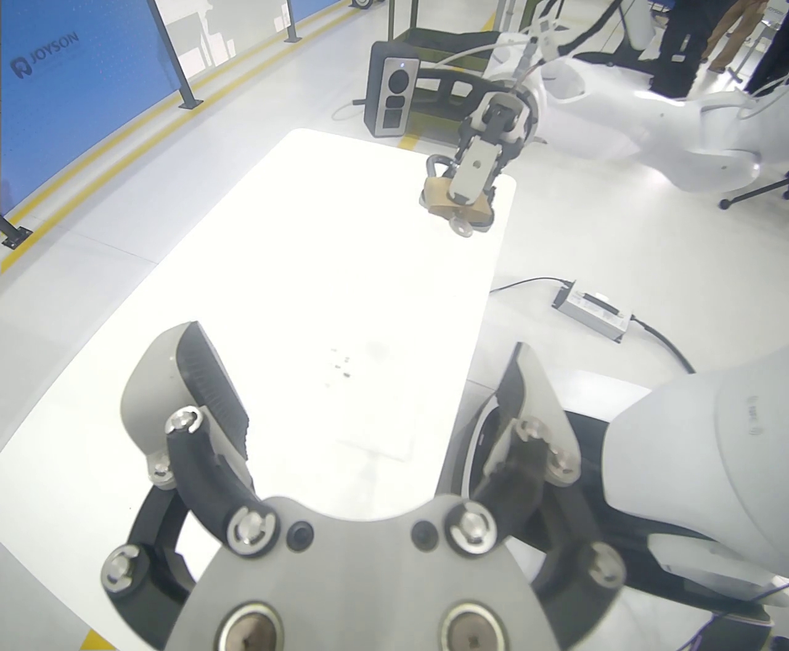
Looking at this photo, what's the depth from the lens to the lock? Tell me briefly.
8.1 inches or so.
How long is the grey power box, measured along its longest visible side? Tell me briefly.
close to 11.0 inches
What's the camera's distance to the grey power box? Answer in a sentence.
I'd estimate 44.3 inches.
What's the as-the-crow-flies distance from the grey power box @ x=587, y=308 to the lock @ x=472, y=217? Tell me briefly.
Somewhere around 47.3 inches.
